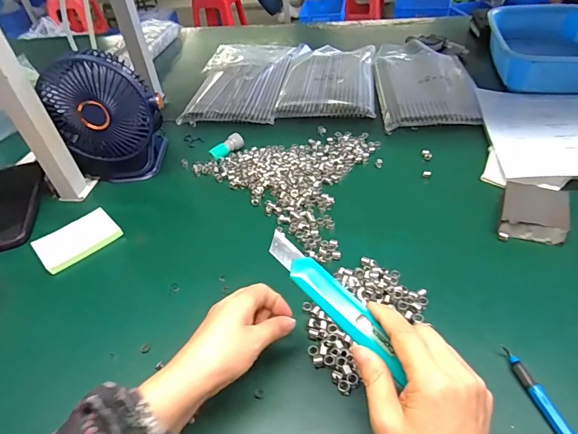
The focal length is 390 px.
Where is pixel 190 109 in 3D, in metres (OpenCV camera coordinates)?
(-0.191, -0.207, 0.768)

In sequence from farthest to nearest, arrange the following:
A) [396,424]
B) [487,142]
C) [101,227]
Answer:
[487,142] → [101,227] → [396,424]

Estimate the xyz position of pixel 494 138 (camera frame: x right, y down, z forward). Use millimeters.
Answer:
(319, -121, 611)

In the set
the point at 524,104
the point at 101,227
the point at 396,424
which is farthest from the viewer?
the point at 524,104

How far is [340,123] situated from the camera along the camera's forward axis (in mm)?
705

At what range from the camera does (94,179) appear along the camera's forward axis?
643mm

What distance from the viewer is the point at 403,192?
0.562 meters

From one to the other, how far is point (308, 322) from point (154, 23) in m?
1.076

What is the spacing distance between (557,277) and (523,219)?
7.2 centimetres

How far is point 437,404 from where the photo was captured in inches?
8.95

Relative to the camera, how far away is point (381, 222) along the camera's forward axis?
51.8 cm

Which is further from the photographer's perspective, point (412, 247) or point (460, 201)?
point (460, 201)

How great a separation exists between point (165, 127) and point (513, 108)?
637 mm

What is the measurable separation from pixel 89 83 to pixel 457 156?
542mm

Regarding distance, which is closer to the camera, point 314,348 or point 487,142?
point 314,348

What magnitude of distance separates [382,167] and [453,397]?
1.360 feet

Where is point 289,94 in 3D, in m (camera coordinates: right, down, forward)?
(0.001, -0.243, 0.784)

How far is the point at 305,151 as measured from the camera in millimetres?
639

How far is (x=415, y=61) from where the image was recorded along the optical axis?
851mm

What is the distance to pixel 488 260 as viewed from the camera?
1.483ft

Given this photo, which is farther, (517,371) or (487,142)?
(487,142)

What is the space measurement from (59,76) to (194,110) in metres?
0.260

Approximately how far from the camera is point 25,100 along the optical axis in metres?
0.505
